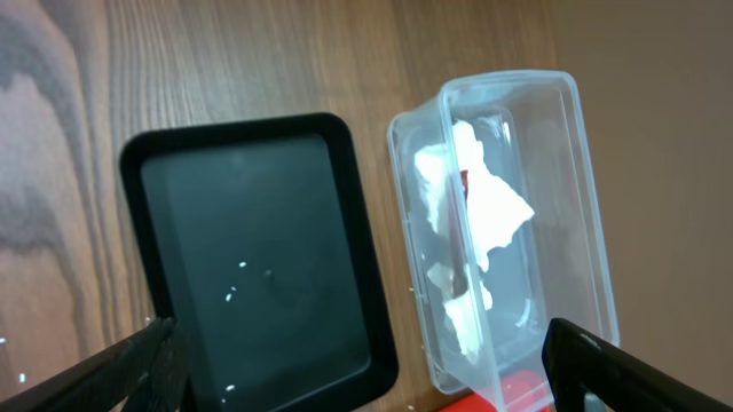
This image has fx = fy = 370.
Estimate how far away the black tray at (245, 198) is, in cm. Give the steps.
True span ≈ 19.8 cm
Edge pixels: (152, 291), (372, 245)
Apparent span = √((372 − 152)² + (291 − 245)²) = 225 px
Depth = focal length × true span / apparent span = 370 × 19.8 / 225 = 32.6 cm
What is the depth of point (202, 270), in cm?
32.2
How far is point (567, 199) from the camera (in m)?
0.43
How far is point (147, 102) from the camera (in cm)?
31.0
